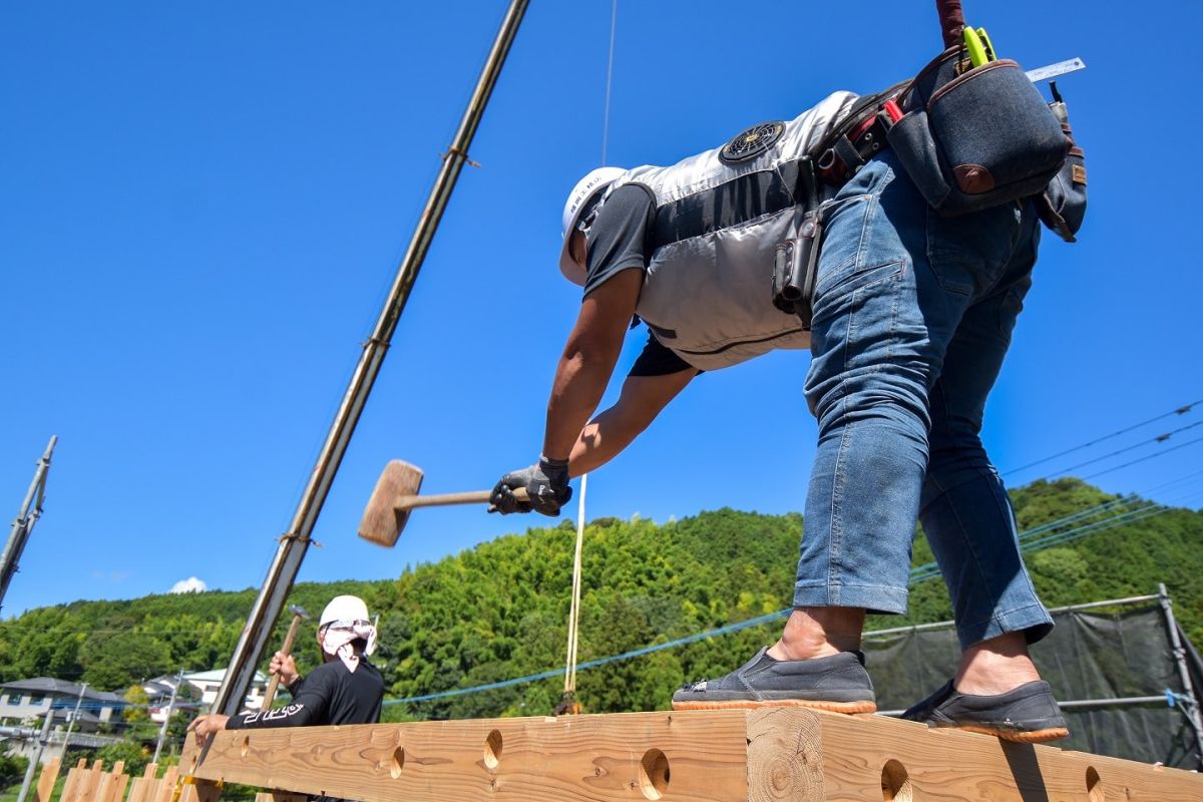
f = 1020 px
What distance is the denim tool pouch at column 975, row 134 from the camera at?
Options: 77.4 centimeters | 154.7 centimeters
154.7 centimeters
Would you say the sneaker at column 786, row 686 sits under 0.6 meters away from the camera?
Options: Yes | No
No
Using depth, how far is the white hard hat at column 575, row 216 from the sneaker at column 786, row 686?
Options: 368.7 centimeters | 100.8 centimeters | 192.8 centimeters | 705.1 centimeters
100.8 centimeters
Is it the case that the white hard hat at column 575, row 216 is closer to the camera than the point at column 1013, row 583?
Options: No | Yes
No
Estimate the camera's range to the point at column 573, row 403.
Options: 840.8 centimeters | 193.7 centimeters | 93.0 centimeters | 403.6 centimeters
193.7 centimeters
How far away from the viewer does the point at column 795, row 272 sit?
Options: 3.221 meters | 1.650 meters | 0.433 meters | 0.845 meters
1.650 meters
